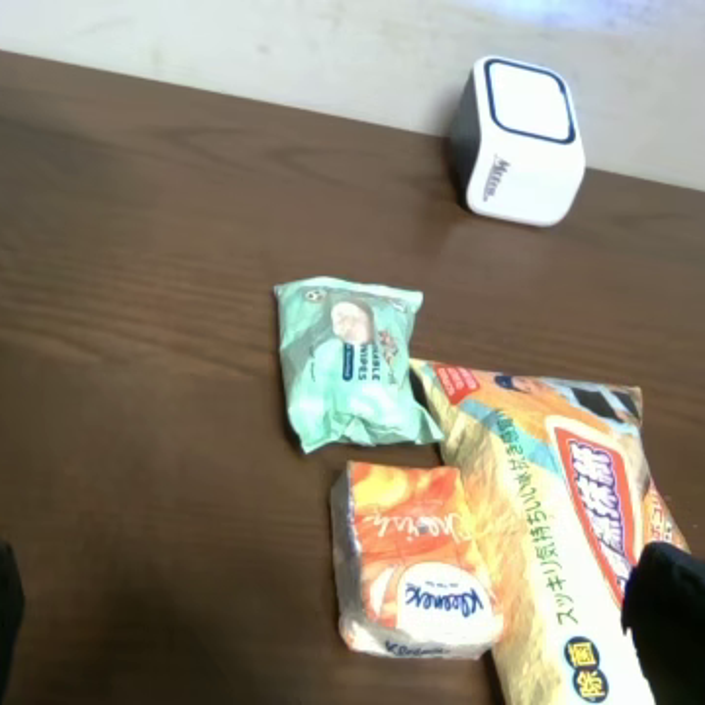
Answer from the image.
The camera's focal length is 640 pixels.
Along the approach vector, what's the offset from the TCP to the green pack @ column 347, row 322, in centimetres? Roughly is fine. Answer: 22 centimetres
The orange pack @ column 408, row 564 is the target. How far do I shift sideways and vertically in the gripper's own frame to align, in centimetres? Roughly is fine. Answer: 3 centimetres to the right and 10 centimetres down
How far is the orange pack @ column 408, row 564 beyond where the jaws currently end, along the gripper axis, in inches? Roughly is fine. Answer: 4 inches
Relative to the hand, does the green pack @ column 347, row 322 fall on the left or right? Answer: right
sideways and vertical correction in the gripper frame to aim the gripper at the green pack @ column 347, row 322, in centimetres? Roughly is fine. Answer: 1 centimetre to the right and 5 centimetres down
